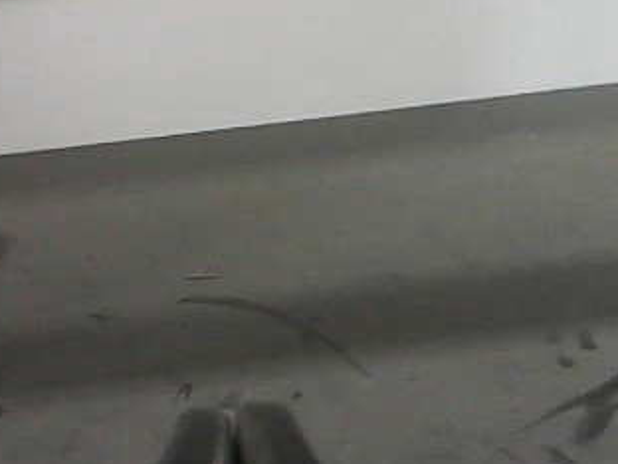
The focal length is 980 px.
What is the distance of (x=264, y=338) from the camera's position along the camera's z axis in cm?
57.0

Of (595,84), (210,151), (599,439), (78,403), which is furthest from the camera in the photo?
(595,84)

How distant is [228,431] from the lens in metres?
0.109

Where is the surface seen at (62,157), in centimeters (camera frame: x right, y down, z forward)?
(-24.6, -7.4, 95.9)

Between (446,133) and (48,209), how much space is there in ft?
1.248

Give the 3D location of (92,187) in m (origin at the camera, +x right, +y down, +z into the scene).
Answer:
(-0.194, -0.040, 0.861)

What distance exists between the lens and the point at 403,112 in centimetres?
102.3

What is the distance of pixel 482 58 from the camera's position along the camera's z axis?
40.86 inches

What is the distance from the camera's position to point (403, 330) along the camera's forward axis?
569mm

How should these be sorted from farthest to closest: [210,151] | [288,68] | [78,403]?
[288,68] → [210,151] → [78,403]

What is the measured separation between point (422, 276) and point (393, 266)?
0.089 ft

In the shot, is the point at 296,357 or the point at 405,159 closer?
the point at 296,357

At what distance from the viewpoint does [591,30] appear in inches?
41.20

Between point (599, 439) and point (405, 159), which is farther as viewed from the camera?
point (405, 159)

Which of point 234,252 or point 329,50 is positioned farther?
point 329,50

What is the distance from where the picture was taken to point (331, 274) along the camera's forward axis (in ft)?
2.130

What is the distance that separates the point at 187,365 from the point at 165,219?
24.7 centimetres

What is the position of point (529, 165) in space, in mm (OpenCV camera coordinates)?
(183, -55, 834)

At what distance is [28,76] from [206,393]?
1.812ft

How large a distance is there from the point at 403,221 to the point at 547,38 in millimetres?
405

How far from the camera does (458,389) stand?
505 millimetres

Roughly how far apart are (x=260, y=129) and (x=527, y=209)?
35.1 cm

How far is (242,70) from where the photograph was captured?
99.5 centimetres
